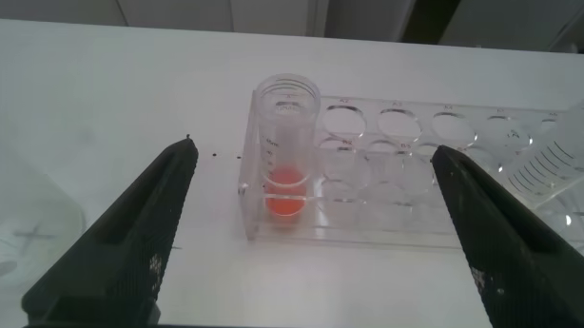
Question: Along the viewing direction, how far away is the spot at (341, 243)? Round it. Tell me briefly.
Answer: 23 cm or so.

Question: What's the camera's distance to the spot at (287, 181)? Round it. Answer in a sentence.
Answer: Its depth is about 18 cm.

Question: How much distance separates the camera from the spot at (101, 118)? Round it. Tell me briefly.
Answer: Depth: 28 cm.

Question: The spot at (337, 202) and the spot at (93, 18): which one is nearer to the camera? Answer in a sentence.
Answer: The spot at (337, 202) is nearer the lens.

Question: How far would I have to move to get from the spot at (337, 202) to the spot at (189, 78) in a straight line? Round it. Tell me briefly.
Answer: Looks like 19 cm.

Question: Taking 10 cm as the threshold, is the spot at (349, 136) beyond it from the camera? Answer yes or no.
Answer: yes

